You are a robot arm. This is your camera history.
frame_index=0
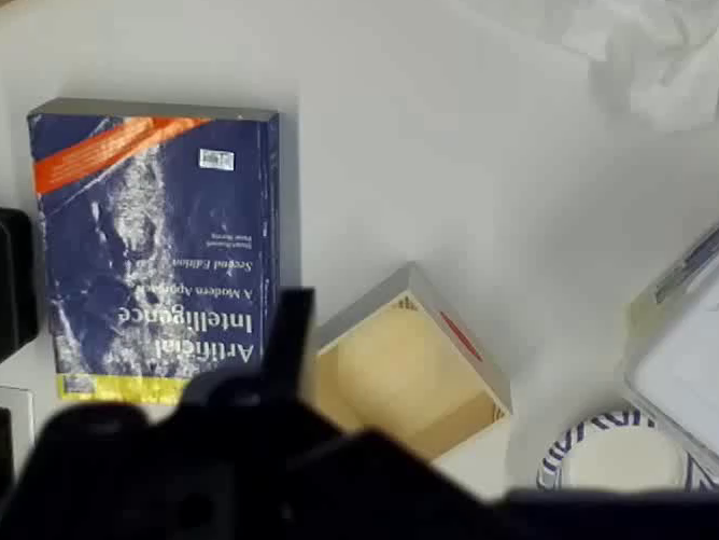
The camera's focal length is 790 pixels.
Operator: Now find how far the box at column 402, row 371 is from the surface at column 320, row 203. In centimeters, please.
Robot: 16.5
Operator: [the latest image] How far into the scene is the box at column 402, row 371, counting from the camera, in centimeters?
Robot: 69.1
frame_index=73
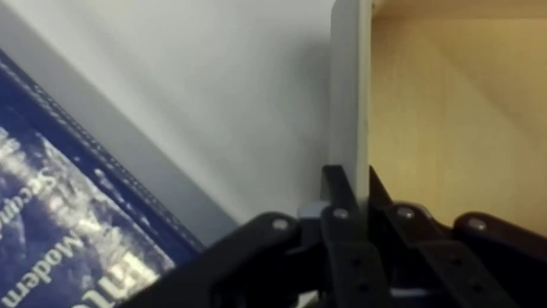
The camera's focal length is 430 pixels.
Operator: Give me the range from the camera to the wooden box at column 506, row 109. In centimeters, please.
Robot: 21.7
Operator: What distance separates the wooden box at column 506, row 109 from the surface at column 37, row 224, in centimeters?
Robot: 21.5
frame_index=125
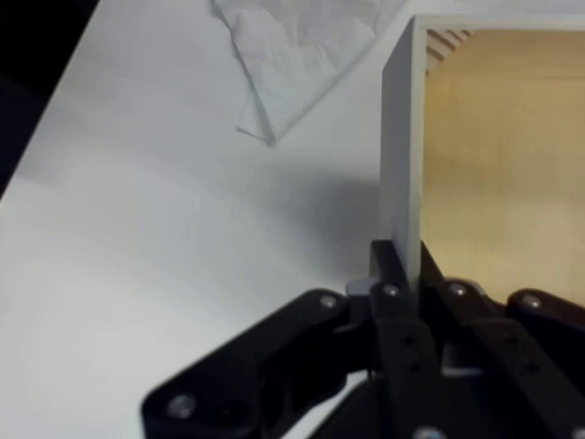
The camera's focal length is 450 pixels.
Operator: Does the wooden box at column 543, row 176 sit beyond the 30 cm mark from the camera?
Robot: no
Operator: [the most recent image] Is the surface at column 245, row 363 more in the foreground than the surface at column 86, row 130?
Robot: yes
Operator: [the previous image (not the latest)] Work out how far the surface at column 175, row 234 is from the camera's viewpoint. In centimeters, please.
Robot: 16.5
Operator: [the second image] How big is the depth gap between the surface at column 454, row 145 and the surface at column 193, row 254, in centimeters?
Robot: 5.2
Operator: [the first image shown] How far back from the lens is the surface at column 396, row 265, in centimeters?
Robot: 65.8
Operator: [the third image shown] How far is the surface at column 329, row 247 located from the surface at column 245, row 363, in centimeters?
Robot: 16.5
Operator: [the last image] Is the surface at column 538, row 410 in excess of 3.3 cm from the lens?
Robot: yes
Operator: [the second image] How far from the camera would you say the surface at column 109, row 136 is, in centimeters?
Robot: 21.0
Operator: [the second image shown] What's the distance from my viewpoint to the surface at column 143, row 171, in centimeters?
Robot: 21.3
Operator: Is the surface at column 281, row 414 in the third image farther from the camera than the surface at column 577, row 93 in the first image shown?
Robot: no
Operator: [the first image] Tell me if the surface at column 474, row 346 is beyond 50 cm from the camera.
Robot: yes
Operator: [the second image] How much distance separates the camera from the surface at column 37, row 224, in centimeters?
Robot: 15.5
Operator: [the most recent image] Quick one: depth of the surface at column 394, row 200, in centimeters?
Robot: 16.0
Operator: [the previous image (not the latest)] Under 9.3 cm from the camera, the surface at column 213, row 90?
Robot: no
